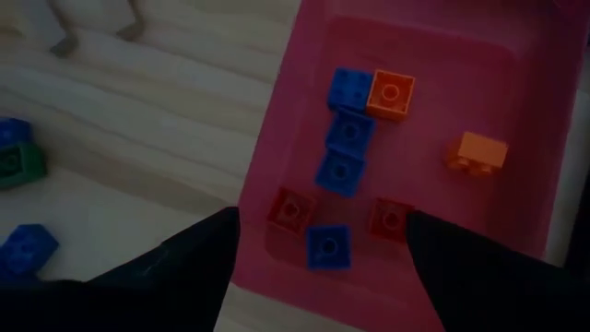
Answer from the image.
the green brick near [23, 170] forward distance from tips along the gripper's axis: 0.16 metres
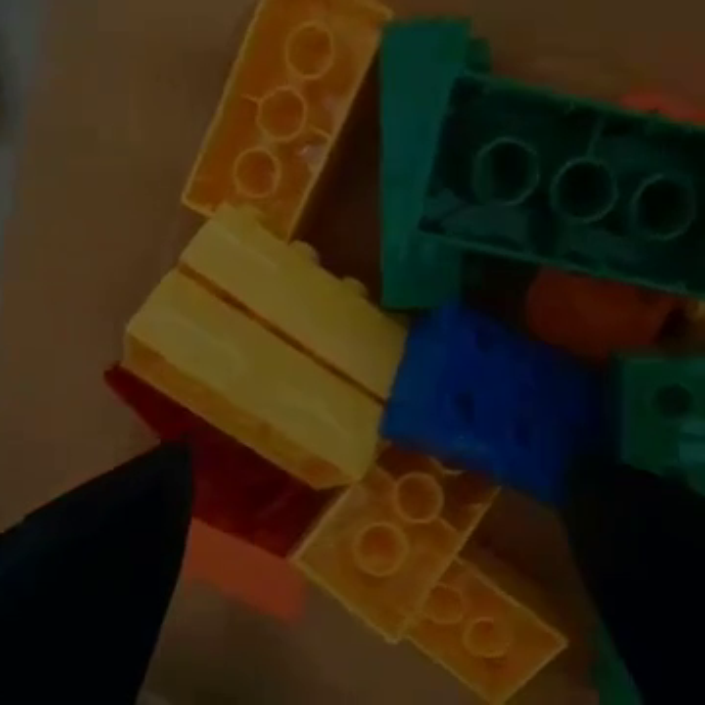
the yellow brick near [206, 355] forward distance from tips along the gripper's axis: 0.04 metres
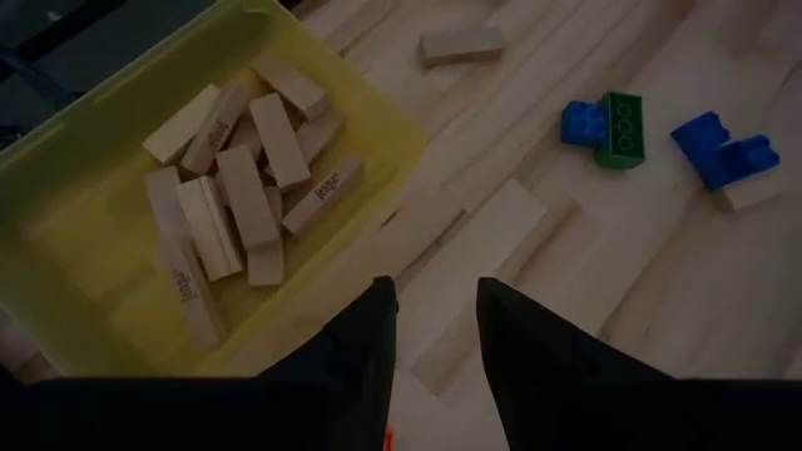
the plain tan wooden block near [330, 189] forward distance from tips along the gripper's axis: 0.20 metres
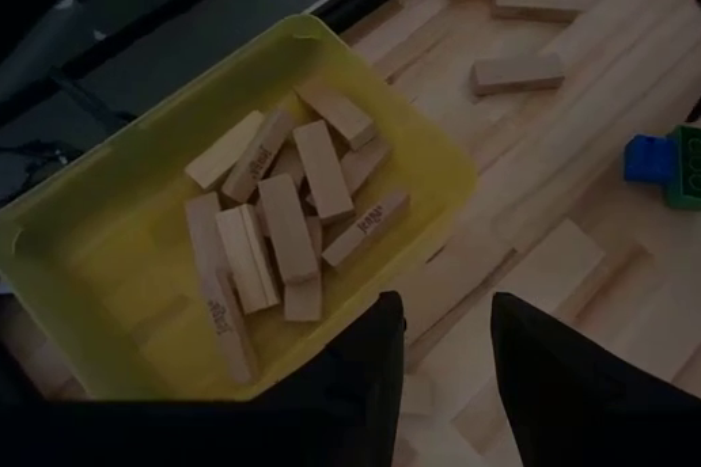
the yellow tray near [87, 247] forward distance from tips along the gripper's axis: 0.20 metres
